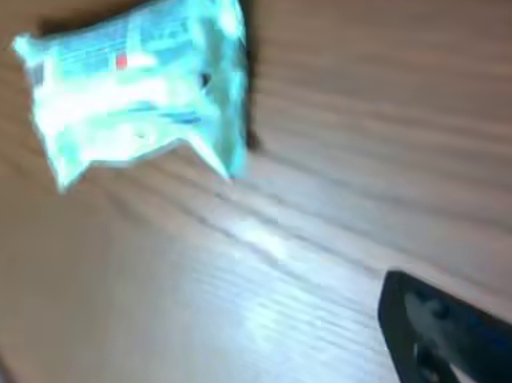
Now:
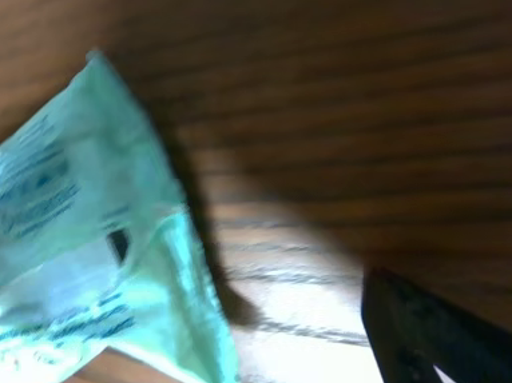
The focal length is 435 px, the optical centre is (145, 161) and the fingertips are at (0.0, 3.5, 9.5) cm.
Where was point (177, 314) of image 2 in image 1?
[220, 127]
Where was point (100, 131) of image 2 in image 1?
[213, 18]
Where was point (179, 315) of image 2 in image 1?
[221, 129]
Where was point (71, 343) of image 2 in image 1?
[159, 124]
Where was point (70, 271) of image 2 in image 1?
[174, 85]
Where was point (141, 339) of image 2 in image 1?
[199, 132]
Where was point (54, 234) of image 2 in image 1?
[168, 68]
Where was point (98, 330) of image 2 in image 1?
[178, 118]
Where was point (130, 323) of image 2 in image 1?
[197, 120]
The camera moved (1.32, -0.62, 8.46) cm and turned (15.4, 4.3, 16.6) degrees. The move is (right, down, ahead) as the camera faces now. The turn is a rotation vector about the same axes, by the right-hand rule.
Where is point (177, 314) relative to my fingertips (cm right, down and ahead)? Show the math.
In image 1: (220, 127)
Lens distortion: small
Without the rotation = (220, 127) rotated by (-15.4, -4.3, -16.6) degrees = (192, 228)
Shift in y = 228 - 314 = -86 px
Pixels from centre = 228 - 161 = 67 px
Depth = (focal length * move down - pixels from centre * move ahead) / shift = (435 * (-0.62) - 67 * 8.46) / (-86) = (-269.7 - 566.82) / (-86) = -836.52 / (-86) = 9.7 cm
Right of the camera = (x - centre x) * depth / focal length = (177 - 145) * 9.7 / 435 = 0.7 cm
Down from the camera = (y - centre y) * depth / focal length = (314 - 161) * 9.7 / 435 = 3.4 cm
From the fingertips = (right, down, depth) - fingertips = (0.7, 3.4, 9.7) - (0.0, 3.5, 9.5) = (0.7, -0.1, 0.2) cm
Between the fingers? yes
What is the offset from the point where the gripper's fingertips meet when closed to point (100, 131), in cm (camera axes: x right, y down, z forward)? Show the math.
In image 1: (213, 18)
Lens distortion: small
Without the rotation = (213, 18) rotated by (-15.4, -4.3, -16.6) degrees = (153, 131)
Shift in x = 153 - 100 = 53 px
Pixels from centre = 153 - 145 = 8 px
Depth = (focal length * move right - pixels from centre * move ahead) / shift = (435 * 1.32 - 8 * 8.46) / 53 = (574.2 - 67.68) / 53 = 506.52 / 53 = 9.6 cm
Right of the camera = (x - centre x) * depth / focal length = (100 - 145) * 9.6 / 435 = -1.0 cm
Down from the camera = (y - centre y) * depth / focal length = (131 - 161) * 9.6 / 435 = -0.7 cm
From the fingertips = (right, down, depth) - fingertips = (-1.0, -0.7, 9.6) - (0.0, 3.5, 9.5) = (-1.0, -4.2, 0.1) cm
Between the fingers? no
